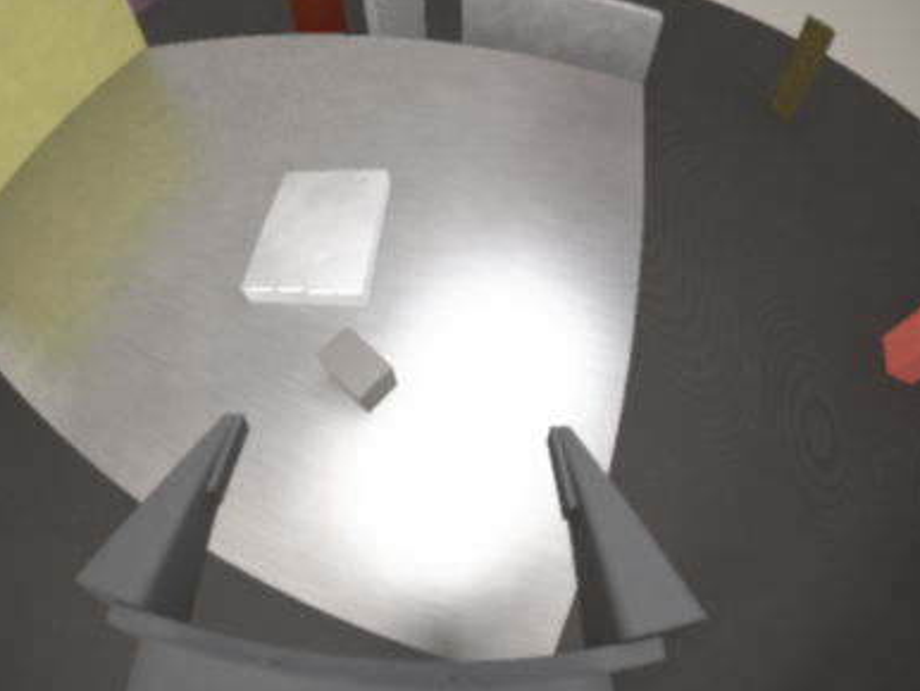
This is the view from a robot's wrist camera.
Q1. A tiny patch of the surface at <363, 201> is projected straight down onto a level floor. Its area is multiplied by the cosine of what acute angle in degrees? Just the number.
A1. 0

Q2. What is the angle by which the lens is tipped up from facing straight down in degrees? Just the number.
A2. 25

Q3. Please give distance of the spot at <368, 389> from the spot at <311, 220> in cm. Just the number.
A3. 17.8

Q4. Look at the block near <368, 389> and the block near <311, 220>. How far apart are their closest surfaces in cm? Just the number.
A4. 3.6

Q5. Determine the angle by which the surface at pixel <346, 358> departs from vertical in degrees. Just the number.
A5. 90

